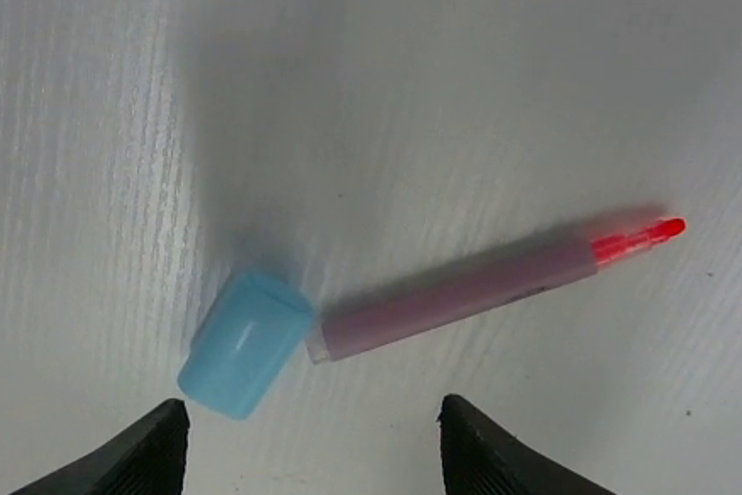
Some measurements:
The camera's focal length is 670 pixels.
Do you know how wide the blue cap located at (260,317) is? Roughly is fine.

About 24 mm, judging by the image.

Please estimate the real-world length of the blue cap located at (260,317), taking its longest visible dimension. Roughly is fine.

I make the blue cap located at (260,317) about 41 mm.

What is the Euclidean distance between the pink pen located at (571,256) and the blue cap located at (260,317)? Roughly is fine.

86 mm or so.

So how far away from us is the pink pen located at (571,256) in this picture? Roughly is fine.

It's roughly 179 mm from the lens.

